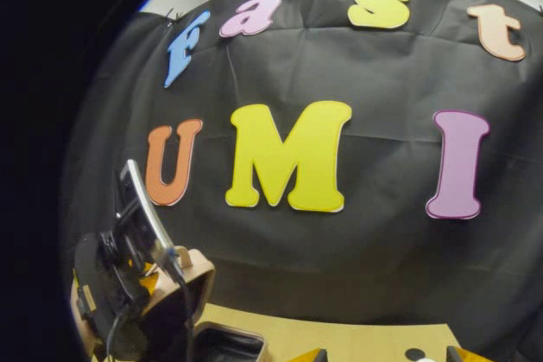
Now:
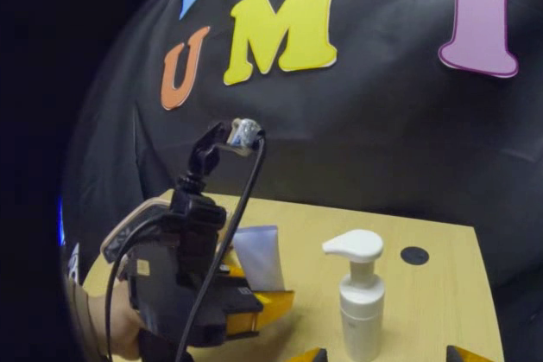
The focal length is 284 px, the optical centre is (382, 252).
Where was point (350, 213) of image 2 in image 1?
[351, 327]
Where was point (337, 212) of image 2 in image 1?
[340, 327]
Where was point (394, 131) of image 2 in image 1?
[386, 261]
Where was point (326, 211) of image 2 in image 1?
[331, 326]
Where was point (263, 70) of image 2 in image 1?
[271, 202]
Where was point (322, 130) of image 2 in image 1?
[325, 260]
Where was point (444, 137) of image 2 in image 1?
[424, 263]
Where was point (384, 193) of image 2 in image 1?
[377, 309]
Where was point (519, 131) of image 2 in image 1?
[479, 250]
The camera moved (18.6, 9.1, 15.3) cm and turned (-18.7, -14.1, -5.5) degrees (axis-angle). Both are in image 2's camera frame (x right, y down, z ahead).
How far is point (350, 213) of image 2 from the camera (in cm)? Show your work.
Match in image 1: (351, 327)
Lens distortion: too large to triangulate
Depth by eye ≈ 69.3 cm
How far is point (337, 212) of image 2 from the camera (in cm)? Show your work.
Match in image 1: (340, 327)
Lens distortion: too large to triangulate
Depth by eye ≈ 69.9 cm
